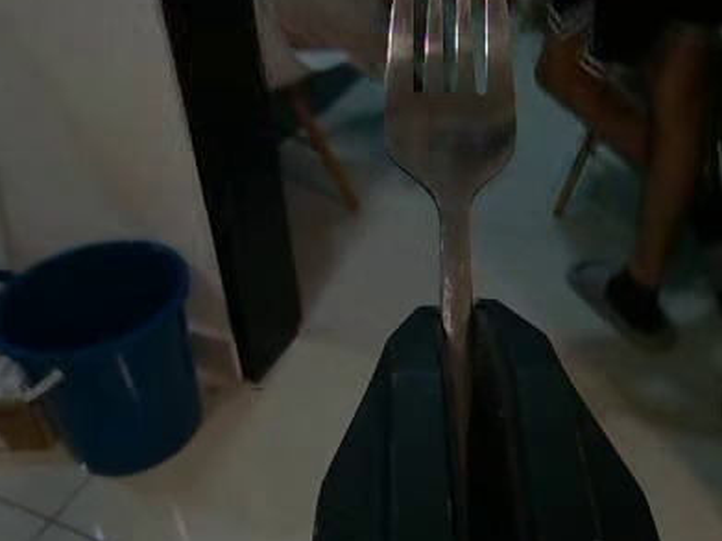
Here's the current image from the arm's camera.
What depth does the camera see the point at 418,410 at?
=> The camera is separated from the point at 418,410 by 77 millimeters.
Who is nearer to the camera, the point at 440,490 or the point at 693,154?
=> In the comparison between the point at 440,490 and the point at 693,154, the closer to the camera is the point at 440,490.
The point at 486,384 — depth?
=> As far as I can tell, the point at 486,384 is 87 millimeters from the camera.
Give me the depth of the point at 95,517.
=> The distance between the lens and the point at 95,517 is 1089 millimeters.
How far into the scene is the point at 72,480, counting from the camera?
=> The range from the camera to the point at 72,480 is 1143 millimeters.
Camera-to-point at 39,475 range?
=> Seen from the camera, the point at 39,475 lies at a depth of 1158 millimeters.
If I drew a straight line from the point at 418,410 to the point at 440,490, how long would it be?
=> In the real scene, the point at 418,410 and the point at 440,490 are separated by 9 millimeters, point to point.
